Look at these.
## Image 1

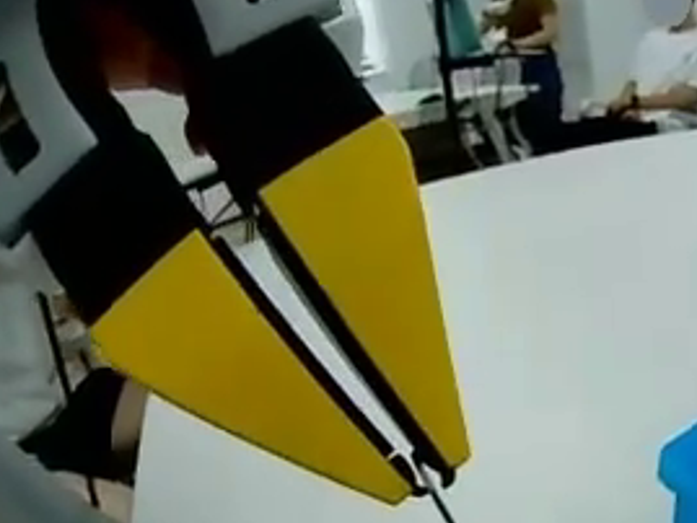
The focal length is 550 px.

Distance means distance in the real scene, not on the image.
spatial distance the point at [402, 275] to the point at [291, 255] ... 1.6cm
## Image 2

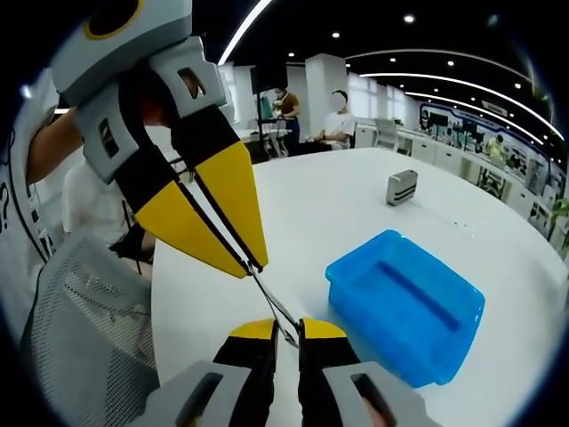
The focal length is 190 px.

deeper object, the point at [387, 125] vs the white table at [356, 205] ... the point at [387, 125]
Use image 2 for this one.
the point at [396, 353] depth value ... 11.8cm
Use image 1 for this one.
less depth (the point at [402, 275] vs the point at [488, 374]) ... the point at [402, 275]
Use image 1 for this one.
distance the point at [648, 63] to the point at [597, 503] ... 219.2cm
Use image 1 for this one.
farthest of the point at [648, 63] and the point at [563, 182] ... the point at [648, 63]
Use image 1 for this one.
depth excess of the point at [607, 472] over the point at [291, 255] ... 12.7cm
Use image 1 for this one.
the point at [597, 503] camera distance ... 19.0cm
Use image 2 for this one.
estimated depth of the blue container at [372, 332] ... 14.4cm
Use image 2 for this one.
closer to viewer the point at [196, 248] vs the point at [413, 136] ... the point at [196, 248]
